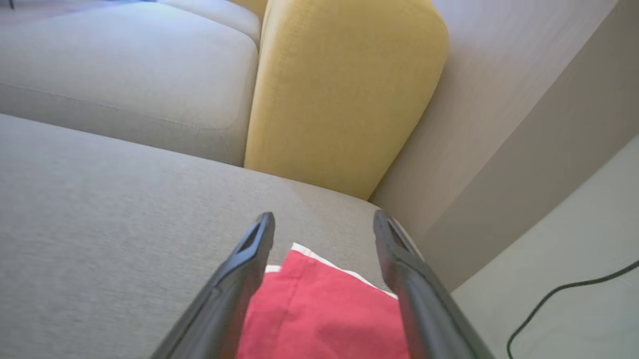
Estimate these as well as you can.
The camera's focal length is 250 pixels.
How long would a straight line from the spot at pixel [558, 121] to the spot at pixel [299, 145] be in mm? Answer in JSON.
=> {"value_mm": 392}
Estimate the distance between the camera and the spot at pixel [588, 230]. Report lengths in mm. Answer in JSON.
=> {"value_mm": 415}
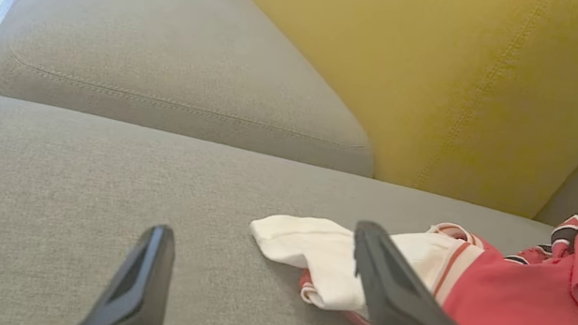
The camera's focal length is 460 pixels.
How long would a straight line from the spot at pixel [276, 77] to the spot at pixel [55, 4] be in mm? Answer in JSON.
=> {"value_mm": 337}
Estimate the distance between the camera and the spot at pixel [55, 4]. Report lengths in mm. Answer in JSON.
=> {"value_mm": 644}
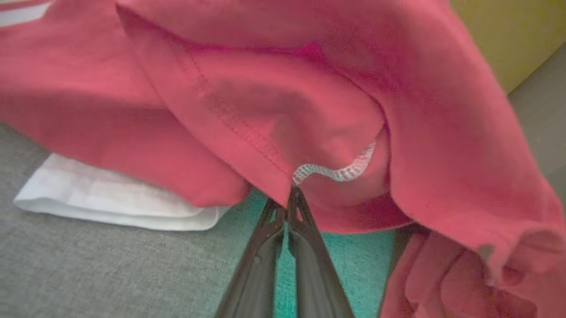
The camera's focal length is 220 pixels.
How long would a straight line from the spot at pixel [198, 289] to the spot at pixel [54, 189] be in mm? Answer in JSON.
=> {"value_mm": 71}
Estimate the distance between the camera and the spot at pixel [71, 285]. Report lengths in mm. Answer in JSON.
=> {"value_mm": 76}
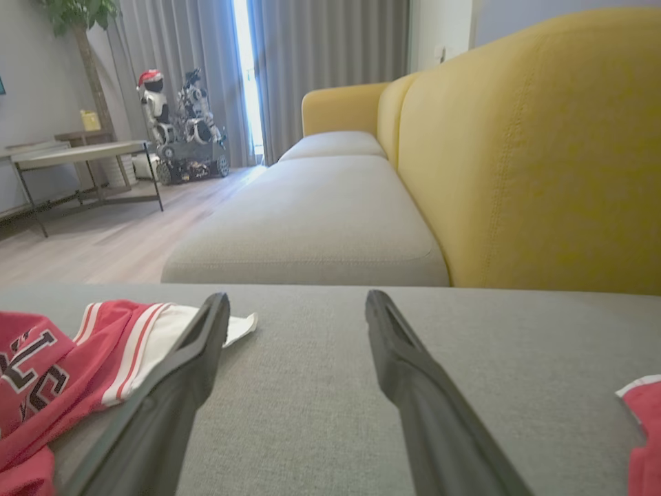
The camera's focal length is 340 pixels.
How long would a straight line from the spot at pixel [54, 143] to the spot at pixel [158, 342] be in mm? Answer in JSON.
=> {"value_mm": 3010}
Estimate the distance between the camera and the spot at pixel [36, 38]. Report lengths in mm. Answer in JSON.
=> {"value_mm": 2537}
